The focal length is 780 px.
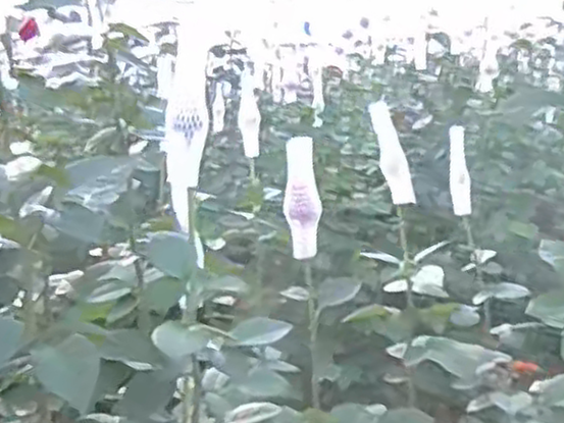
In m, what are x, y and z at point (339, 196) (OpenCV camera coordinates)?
(0.143, -0.038, 1.948)

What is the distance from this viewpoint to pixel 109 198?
560mm

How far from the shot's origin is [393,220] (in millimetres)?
2005

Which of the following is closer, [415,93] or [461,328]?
[461,328]

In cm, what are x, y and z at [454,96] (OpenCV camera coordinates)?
(41.8, -27.9, 188.1)

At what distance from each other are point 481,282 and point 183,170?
1.293 feet

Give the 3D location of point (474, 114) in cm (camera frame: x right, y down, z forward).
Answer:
(44.5, -22.4, 179.2)

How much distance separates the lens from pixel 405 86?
1886 mm

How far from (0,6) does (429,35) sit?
56.11 inches

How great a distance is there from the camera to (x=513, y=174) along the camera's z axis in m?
1.865

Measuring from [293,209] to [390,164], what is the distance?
0.439 ft

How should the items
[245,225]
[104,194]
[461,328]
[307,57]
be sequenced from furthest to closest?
1. [307,57]
2. [245,225]
3. [461,328]
4. [104,194]

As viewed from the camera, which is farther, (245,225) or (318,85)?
(318,85)

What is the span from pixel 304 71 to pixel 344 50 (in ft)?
0.420

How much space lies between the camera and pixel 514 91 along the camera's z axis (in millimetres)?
1807

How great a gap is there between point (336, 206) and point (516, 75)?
534mm

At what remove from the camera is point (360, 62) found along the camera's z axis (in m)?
1.877

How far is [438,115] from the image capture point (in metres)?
1.878

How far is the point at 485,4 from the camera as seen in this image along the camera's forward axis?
2007 millimetres

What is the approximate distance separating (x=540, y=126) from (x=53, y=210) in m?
1.605

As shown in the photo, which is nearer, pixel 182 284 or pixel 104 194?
pixel 182 284

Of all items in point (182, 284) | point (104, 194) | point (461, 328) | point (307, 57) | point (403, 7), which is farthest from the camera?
point (403, 7)

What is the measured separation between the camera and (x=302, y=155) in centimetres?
61.9
